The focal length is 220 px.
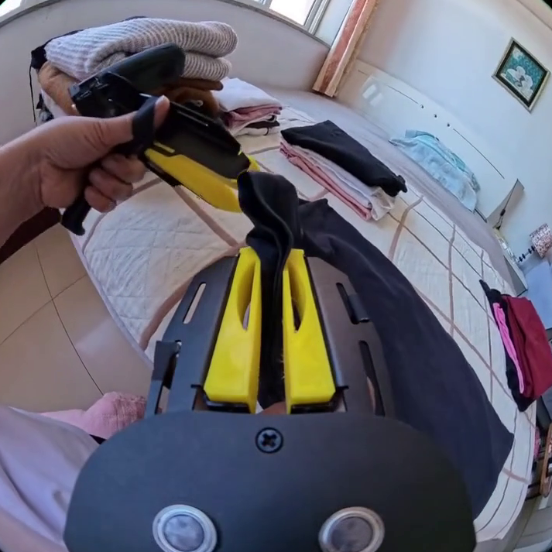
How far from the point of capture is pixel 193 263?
0.878 feet

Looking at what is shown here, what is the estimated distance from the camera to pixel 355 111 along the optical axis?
178.4cm

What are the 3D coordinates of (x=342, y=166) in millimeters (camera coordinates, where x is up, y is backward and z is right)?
(252, -454, 155)

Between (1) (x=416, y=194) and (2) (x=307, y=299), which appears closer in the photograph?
(2) (x=307, y=299)

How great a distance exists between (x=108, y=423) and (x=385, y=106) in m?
2.776

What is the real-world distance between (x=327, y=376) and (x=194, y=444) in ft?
0.145

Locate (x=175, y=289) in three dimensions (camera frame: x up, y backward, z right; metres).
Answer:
(-0.017, -0.247, -0.123)

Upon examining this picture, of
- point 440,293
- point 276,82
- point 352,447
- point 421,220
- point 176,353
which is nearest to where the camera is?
point 352,447

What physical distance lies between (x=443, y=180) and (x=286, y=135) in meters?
1.591

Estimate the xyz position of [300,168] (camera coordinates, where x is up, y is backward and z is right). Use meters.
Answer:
(0.274, -0.514, 0.064)

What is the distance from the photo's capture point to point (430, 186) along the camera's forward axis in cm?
103.6

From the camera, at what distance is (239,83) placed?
53.1cm

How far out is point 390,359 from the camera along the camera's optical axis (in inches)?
10.04

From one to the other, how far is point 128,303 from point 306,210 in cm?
31.8

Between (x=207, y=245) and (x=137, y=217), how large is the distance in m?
0.126

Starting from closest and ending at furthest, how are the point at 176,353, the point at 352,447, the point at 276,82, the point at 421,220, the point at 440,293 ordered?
the point at 352,447 < the point at 176,353 < the point at 440,293 < the point at 421,220 < the point at 276,82

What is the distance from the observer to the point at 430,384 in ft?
0.833

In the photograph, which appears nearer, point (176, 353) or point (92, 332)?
point (176, 353)

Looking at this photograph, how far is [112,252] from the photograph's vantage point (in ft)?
0.865

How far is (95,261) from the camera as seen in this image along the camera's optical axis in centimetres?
26.8

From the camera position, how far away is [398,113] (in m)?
1.580

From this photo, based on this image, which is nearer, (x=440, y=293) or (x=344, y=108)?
(x=440, y=293)
